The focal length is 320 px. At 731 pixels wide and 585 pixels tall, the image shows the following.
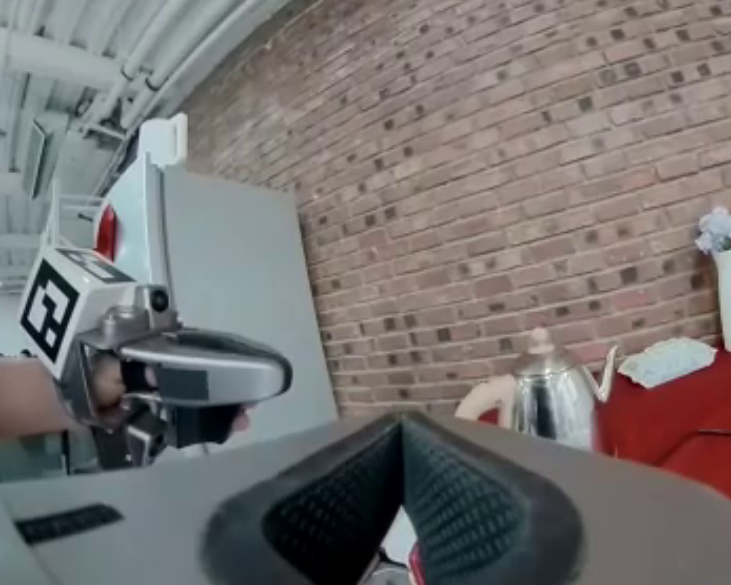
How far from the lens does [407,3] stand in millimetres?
878

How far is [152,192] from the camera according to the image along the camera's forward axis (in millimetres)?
699

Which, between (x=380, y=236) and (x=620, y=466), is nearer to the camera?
(x=620, y=466)

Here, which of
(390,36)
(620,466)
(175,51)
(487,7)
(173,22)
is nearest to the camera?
(620,466)

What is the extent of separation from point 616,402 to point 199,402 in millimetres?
715

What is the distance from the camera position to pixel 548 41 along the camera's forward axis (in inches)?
25.90

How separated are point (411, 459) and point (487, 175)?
884mm

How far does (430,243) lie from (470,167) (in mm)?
258

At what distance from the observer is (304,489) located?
6.8cm

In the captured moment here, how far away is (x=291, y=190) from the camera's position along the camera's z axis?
4.102 feet

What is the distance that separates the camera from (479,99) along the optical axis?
0.802 metres

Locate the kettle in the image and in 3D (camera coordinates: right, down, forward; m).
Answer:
[555,396], at (0.242, 0.141, 0.365)

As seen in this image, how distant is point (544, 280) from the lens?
0.775 m

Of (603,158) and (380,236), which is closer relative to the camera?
(603,158)

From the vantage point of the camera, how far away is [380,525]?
96mm

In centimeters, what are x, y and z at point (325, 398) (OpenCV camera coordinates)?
(-14.4, 37.9, 112.0)

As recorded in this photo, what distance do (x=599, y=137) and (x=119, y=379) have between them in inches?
39.42

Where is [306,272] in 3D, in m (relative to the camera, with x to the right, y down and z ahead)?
(-0.213, -0.071, 1.144)
